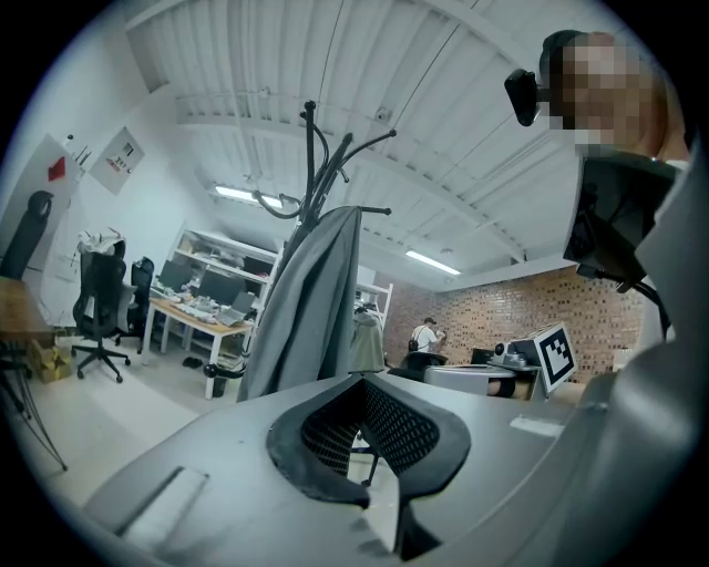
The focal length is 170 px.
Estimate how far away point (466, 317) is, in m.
2.919
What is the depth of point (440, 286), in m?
3.826
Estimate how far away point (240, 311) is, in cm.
163.5
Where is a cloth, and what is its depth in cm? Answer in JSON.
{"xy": [304, 337], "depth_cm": 19.8}
